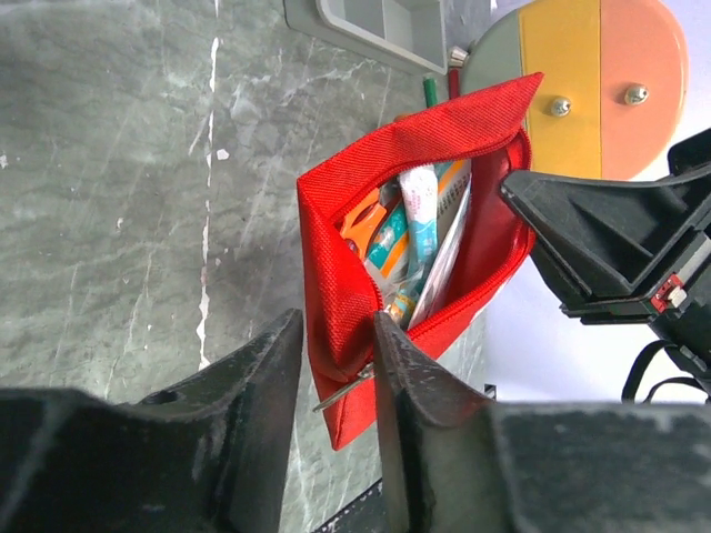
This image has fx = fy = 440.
<question>Estimate the distance from the camera to the spot at (418,39). In centimeters, please.</question>
<answer>45.8 centimetres</answer>
<question>How far back from the lens is the spot at (671,281)? In centimeters, please.</question>
<answer>19.9 centimetres</answer>
<question>Looking at this photo, what's the depth of the spot at (654,129)? In centimeters, please.</question>
<answer>47.6 centimetres</answer>
<question>How far from the camera would you say the spot at (663,272) is? In centimeters, please.</question>
<answer>20.0 centimetres</answer>
